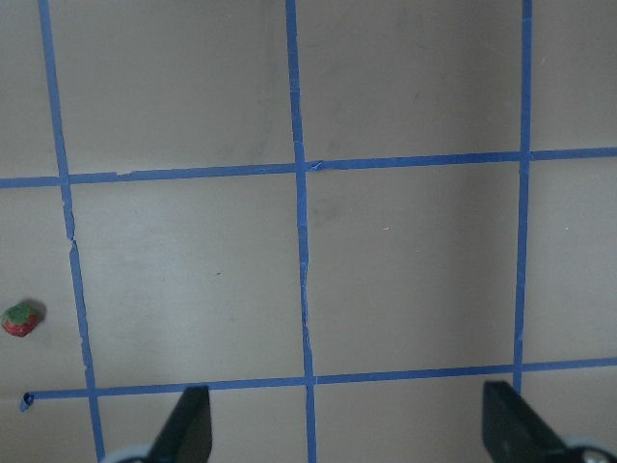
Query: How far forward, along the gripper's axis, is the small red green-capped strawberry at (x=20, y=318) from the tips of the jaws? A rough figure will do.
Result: 30 centimetres
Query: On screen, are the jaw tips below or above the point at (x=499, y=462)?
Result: above
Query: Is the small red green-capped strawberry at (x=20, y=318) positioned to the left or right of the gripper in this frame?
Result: left
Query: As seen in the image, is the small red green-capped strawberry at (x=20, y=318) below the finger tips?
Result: no
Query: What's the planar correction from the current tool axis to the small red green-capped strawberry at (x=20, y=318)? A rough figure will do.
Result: left by 32 centimetres; down by 6 centimetres
